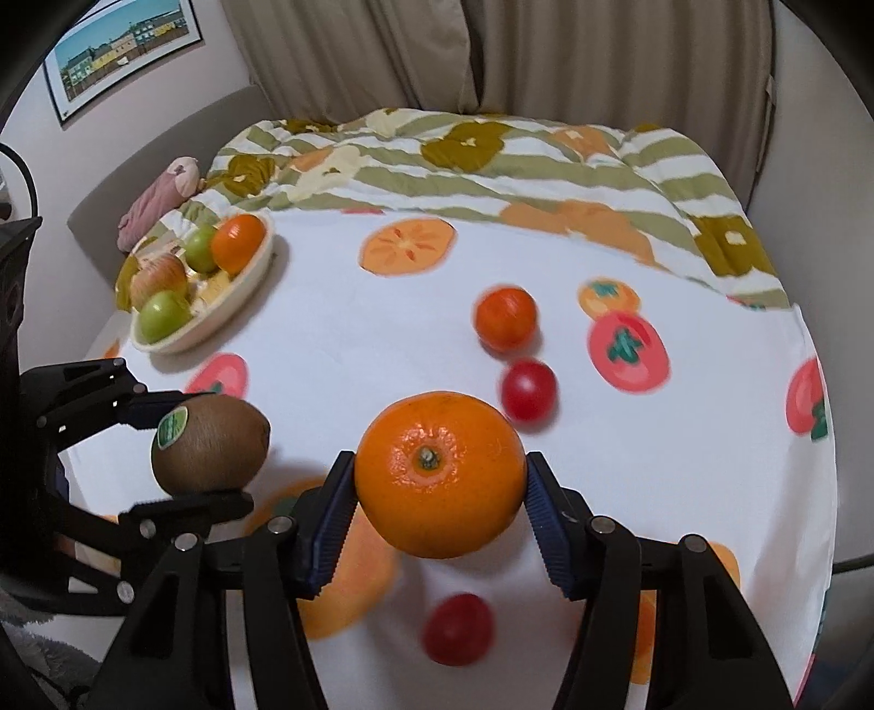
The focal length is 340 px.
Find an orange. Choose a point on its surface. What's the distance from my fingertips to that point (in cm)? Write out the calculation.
Where the fingertips would meet: at (440, 465), depth ≈ 12.9 cm
Orange: at (439, 481), depth ≈ 8.8 cm
Ahead = object depth - fingertip depth = 8.8 - 12.9 = -4.1 cm
Right of the fingertips ≈ -0.1 cm
Down from the fingertips ≈ -0.7 cm
Distance = √(ahead² + right² + down²) = √((-4.1)² + (-0.1)² + (-0.7)²) = 4.2 cm
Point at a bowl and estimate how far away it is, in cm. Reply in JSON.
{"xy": [240, 298], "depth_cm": 24.8}
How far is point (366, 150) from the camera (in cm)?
82.0
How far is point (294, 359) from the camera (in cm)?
22.2
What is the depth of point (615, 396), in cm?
17.2
